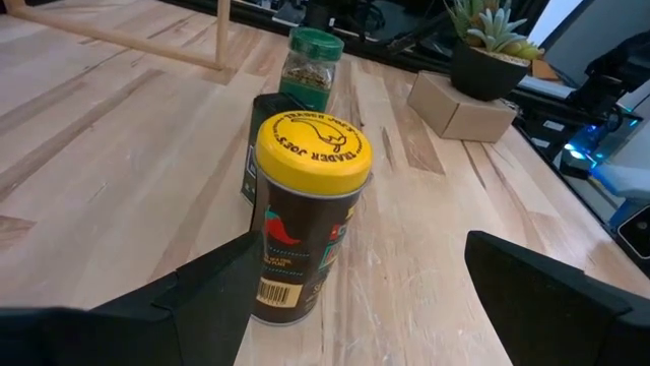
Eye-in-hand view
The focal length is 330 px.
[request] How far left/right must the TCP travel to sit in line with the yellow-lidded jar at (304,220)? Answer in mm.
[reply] left by 20
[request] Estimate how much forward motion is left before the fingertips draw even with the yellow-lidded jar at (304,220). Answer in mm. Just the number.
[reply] 26
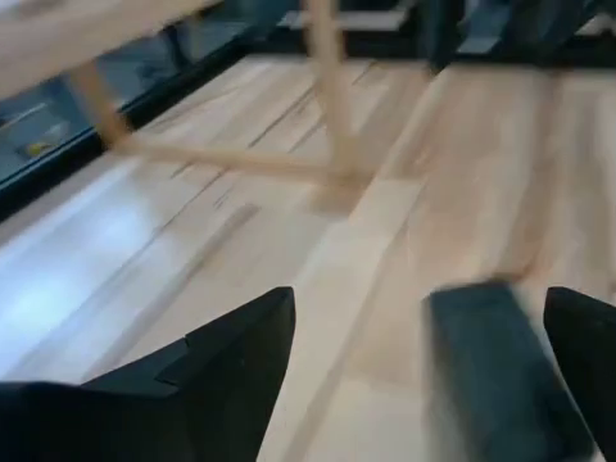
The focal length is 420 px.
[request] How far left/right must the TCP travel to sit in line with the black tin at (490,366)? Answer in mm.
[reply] right by 21
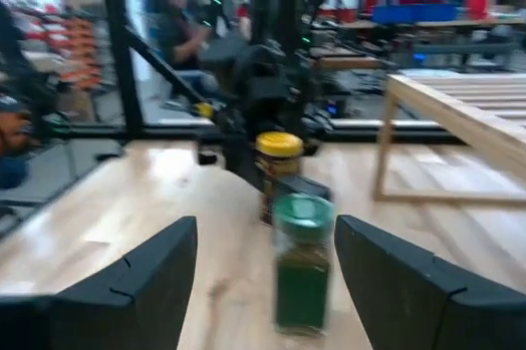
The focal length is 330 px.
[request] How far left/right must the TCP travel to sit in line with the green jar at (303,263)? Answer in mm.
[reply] right by 37
